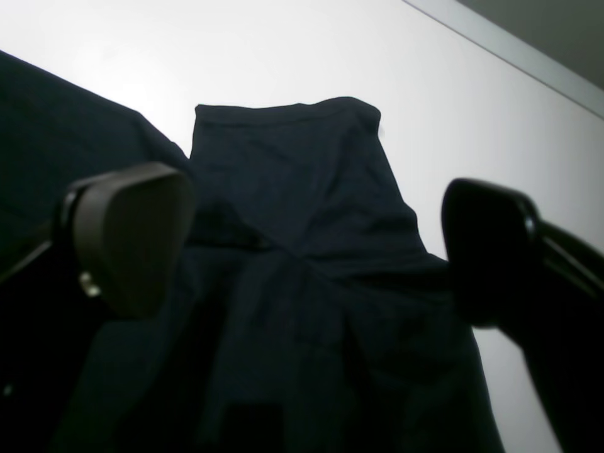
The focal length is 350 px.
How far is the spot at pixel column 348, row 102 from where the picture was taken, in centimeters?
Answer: 34.3 cm
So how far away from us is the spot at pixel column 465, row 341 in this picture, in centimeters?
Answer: 29.9 cm
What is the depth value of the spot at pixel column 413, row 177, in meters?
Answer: 0.350 m
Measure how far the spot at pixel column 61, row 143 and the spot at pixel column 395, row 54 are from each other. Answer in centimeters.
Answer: 35.2 cm
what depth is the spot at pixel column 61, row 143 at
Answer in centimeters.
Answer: 26.6 cm
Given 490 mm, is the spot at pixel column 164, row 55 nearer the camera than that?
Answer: Yes
